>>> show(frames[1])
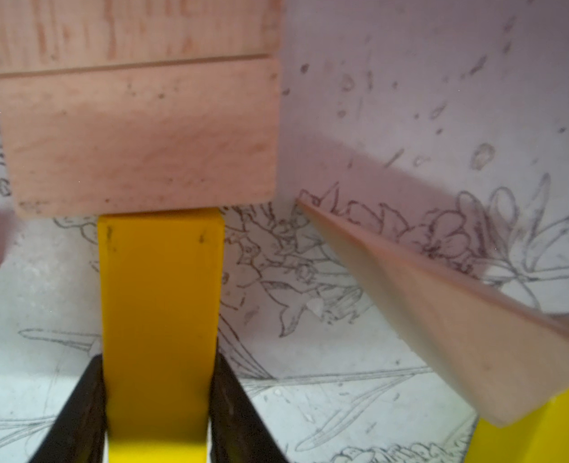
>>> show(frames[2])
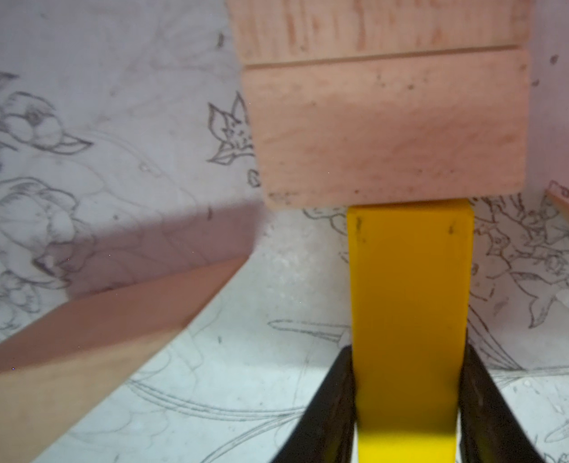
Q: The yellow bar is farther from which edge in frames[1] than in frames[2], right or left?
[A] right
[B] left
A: A
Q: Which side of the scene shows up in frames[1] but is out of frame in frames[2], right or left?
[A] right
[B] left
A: A
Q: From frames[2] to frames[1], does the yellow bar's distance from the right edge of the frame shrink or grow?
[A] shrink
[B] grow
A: B
